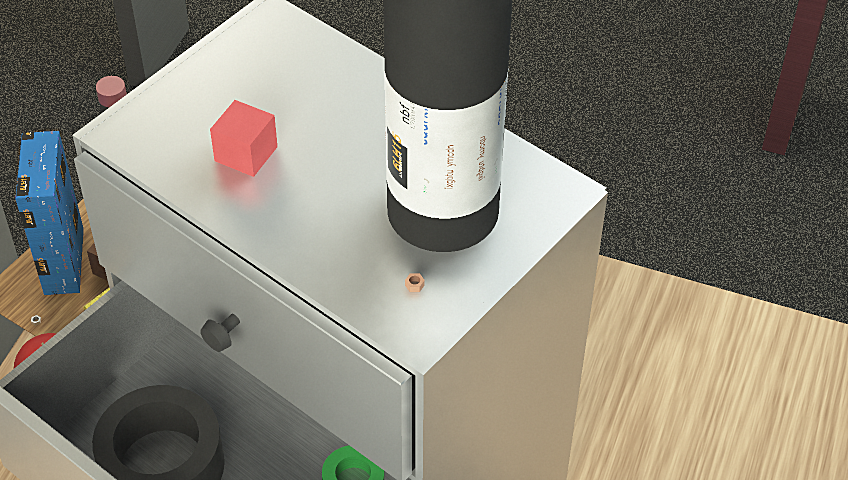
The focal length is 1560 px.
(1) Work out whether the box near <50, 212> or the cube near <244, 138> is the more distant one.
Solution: The box
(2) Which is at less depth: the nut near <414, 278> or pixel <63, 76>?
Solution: The nut near <414, 278>
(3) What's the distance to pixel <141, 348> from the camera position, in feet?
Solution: Roughly 4.9 feet
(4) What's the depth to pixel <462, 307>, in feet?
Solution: Roughly 3.8 feet
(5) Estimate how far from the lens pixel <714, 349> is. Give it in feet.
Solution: Roughly 5.6 feet
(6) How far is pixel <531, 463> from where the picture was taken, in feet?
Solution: Roughly 4.8 feet
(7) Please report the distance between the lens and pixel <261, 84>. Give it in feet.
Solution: Roughly 4.3 feet
